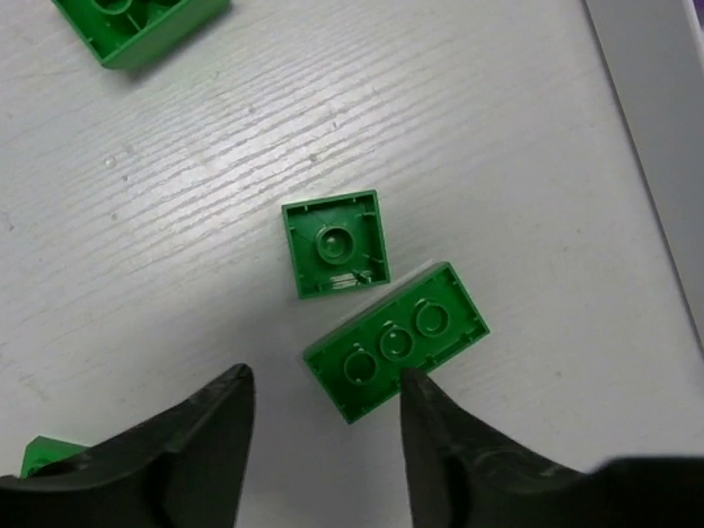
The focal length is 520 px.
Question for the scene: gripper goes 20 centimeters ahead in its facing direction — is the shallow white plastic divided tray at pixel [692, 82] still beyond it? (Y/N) N
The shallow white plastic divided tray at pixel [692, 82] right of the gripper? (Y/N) Y
